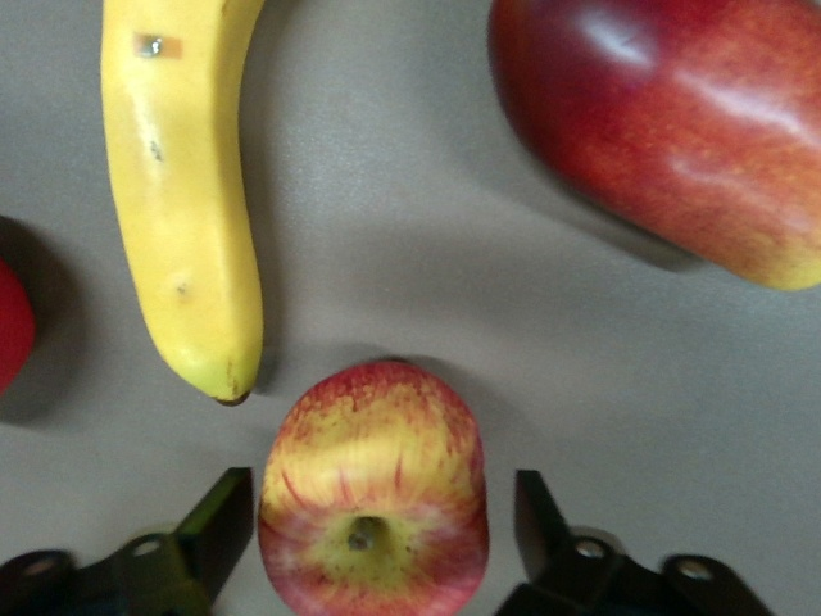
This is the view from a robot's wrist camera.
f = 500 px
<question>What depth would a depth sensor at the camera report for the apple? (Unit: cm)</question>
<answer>12.0 centimeters</answer>
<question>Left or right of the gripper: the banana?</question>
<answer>Left</answer>
